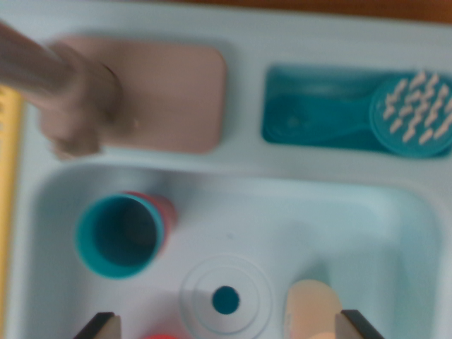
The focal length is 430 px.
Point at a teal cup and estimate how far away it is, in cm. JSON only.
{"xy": [116, 236], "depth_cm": 24.6}
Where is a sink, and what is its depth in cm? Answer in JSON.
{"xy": [395, 226], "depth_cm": 25.7}
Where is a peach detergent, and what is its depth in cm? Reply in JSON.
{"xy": [312, 307], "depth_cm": 22.8}
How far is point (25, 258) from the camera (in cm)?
21.5
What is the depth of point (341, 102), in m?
0.230
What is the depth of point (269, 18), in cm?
20.4
